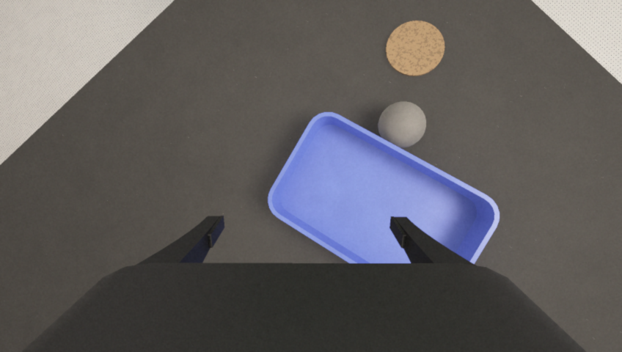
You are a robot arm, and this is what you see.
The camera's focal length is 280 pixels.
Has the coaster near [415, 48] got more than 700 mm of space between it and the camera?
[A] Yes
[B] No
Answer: [B]
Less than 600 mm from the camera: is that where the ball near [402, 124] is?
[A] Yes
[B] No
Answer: [A]
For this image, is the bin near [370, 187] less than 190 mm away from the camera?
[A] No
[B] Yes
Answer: [A]
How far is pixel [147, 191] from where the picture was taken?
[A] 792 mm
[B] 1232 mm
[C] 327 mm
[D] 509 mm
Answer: [D]
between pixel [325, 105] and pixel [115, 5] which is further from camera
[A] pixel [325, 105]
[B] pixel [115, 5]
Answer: [B]
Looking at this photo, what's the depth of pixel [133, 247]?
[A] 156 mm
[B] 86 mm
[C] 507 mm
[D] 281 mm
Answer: [C]
